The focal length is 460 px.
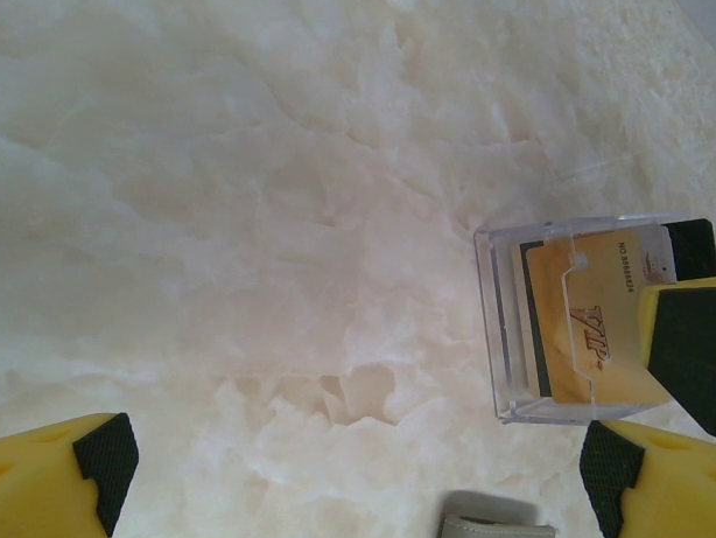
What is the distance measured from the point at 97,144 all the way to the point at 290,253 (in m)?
0.079

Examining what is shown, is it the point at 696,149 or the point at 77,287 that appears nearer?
the point at 77,287

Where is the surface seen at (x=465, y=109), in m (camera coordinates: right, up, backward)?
(0.062, 0.091, -0.262)

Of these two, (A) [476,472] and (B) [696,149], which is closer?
(A) [476,472]

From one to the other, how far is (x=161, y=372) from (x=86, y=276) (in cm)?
4.0

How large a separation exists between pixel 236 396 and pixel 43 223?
8.6 cm

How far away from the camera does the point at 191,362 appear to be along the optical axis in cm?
16.3

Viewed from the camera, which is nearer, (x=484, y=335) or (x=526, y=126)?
(x=484, y=335)

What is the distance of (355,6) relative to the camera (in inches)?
8.82

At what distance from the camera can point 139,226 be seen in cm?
15.8

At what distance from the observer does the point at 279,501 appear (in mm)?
175

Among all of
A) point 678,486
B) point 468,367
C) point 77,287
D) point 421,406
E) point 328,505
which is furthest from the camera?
point 468,367

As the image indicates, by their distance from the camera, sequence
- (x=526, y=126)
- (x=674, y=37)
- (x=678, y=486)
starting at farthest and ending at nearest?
(x=674, y=37), (x=526, y=126), (x=678, y=486)

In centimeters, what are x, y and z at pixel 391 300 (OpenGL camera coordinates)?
(1.6, -1.5, -21.7)

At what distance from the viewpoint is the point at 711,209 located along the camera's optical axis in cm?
46.4

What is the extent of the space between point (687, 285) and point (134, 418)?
0.220 metres

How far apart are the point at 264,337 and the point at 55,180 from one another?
88mm

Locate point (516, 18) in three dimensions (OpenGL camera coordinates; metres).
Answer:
(0.104, 0.165, -0.301)

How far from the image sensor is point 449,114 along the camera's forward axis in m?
0.254

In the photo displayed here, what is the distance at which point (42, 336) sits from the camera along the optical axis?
13.8cm

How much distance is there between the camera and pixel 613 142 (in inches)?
14.17

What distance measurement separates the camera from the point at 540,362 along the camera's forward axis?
0.832ft

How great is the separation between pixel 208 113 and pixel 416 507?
7.65 inches
